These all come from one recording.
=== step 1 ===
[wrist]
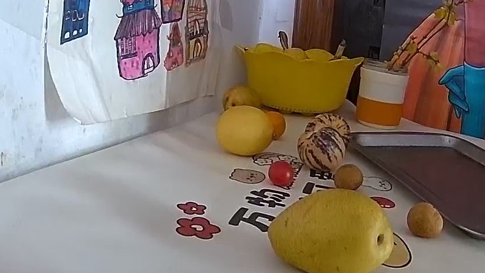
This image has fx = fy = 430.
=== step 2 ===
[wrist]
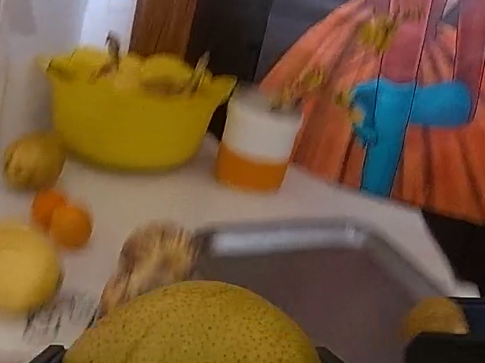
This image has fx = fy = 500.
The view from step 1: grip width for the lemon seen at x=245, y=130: 6.0 centimeters
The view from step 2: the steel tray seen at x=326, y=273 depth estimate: 41.6 centimeters
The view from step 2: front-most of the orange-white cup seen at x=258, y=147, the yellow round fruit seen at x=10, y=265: the yellow round fruit
